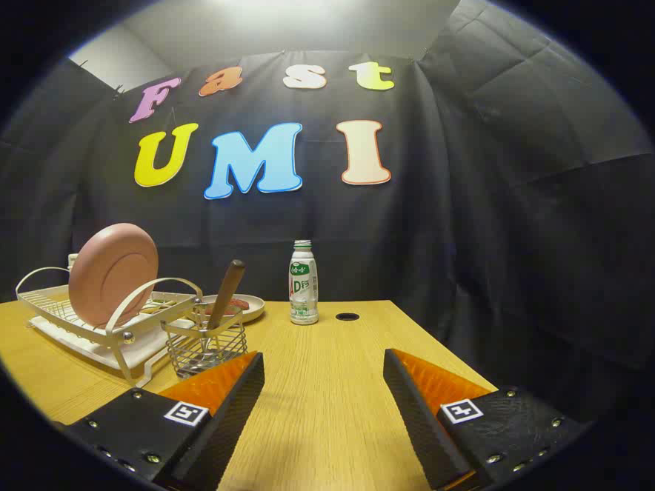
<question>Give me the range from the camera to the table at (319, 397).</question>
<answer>About 20.7 cm</answer>
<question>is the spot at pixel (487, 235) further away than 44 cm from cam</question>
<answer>Yep</answer>
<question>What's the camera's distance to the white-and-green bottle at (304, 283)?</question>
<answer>About 47.1 cm</answer>
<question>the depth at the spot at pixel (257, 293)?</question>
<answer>About 72.0 cm</answer>
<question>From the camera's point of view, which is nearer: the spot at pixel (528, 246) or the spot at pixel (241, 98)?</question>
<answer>The spot at pixel (528, 246)</answer>
